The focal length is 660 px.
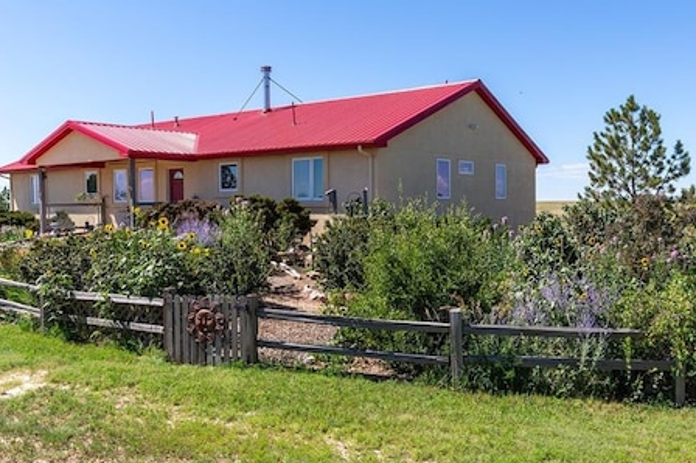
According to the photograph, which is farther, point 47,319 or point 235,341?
point 47,319

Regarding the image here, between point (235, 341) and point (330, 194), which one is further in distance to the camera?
point (330, 194)

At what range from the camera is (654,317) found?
274 inches

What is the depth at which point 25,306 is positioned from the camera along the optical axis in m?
10.7

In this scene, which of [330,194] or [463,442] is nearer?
[463,442]

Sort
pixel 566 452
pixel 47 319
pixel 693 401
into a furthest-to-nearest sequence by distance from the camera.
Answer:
pixel 47 319
pixel 693 401
pixel 566 452

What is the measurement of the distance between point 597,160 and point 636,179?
5.17 feet

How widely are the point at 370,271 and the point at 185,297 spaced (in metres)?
2.48

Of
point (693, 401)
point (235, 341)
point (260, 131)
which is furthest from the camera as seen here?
point (260, 131)

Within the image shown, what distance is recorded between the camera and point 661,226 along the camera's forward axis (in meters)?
10.2

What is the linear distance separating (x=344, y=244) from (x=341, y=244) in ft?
0.23

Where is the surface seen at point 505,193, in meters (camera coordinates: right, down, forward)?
(5.90, -1.42, 24.34)

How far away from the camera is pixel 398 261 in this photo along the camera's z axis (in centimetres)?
863

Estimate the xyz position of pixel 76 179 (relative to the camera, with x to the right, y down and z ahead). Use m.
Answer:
(-11.11, -2.14, 27.65)

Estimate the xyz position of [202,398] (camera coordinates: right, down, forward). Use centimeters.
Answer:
(-152, 176, 701)

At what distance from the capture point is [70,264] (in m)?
10.7

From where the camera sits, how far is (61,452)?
220 inches

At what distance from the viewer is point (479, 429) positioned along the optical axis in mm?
5973

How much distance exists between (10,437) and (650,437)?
5706mm

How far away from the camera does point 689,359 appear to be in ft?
21.9

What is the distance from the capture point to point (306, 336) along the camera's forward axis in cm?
946

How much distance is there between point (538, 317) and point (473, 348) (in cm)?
91

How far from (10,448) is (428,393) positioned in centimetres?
398
